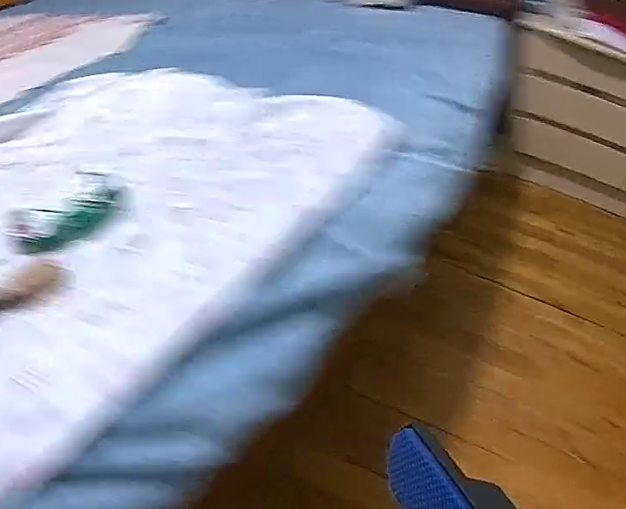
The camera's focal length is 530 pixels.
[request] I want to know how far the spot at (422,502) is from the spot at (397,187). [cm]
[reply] ~46.0 centimetres
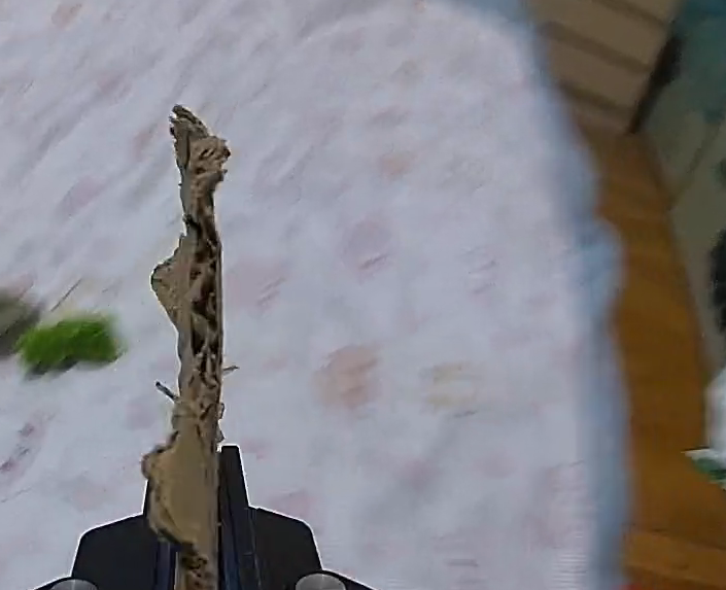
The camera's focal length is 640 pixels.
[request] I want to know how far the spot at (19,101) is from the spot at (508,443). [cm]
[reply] ~32.7 centimetres
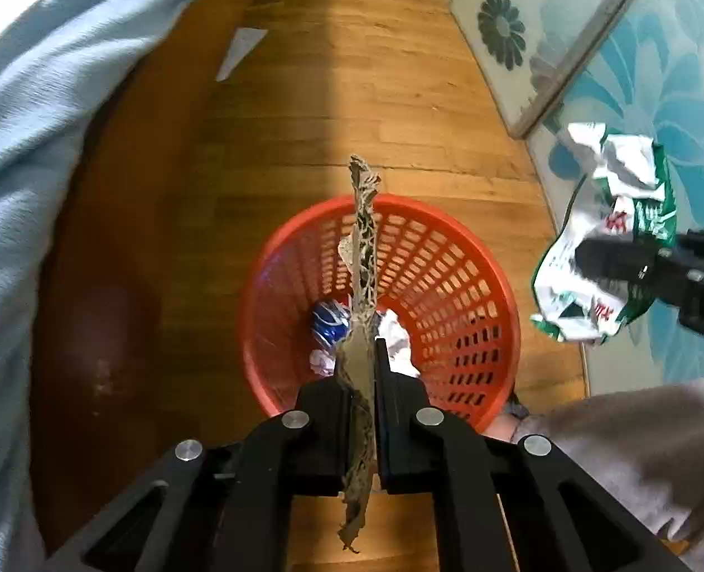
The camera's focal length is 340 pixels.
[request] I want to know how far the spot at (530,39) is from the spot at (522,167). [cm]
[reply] ~33.2 centimetres
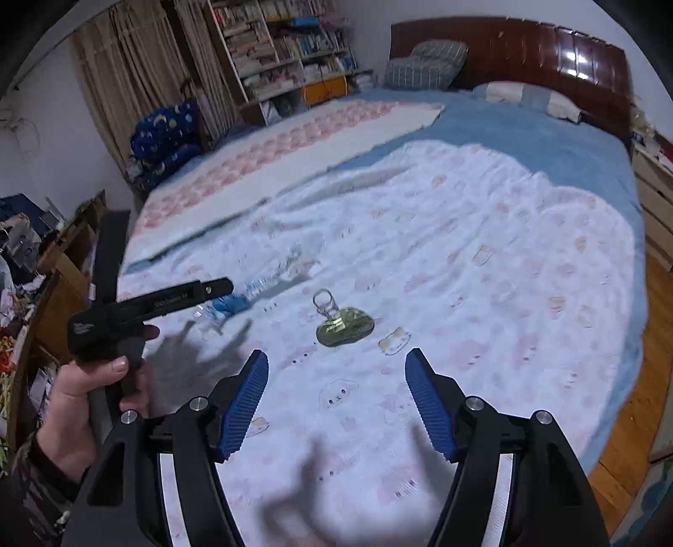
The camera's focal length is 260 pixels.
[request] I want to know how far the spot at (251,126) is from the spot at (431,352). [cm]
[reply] ~204.4 centimetres
